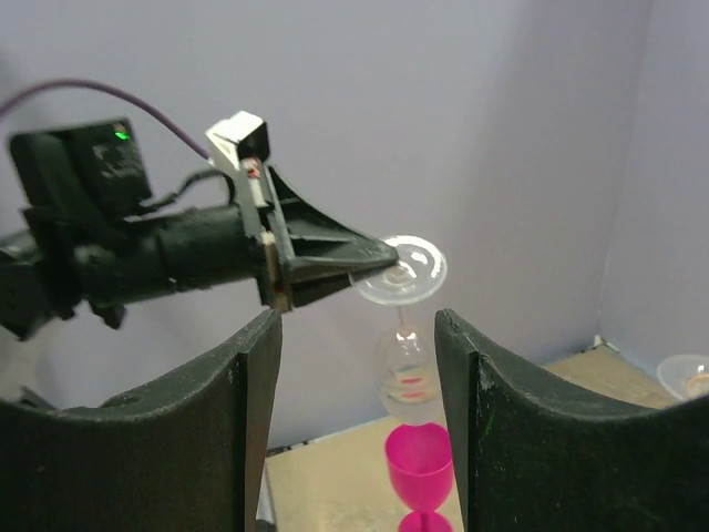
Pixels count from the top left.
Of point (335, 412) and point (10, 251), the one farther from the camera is point (335, 412).
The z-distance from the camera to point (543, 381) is 8.5 centimetres.
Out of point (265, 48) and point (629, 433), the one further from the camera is point (265, 48).
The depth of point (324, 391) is 77.6 centimetres.
